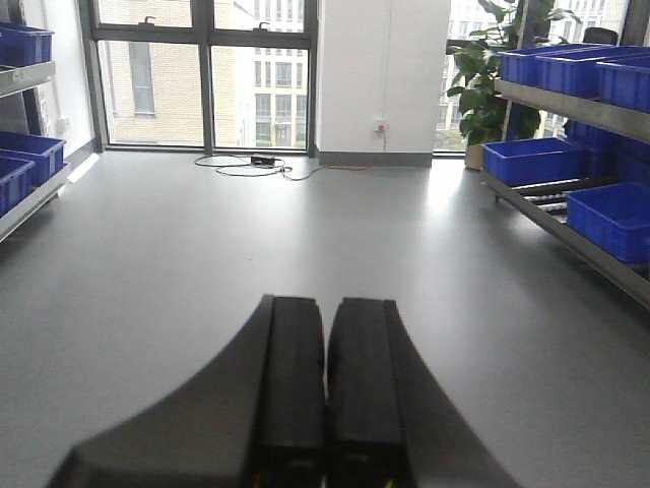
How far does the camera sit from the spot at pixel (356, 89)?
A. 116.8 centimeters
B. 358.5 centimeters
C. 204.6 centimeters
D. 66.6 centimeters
B.
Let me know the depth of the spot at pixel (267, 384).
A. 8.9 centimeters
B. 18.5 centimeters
A.
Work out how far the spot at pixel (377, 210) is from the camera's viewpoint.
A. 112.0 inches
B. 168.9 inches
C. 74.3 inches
A.
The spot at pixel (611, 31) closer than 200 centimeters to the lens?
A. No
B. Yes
A.
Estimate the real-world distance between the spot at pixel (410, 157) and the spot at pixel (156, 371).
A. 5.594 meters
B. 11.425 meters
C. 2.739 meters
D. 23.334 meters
C.
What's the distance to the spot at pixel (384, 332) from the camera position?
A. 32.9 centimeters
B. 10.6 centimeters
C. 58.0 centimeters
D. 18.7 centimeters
B.
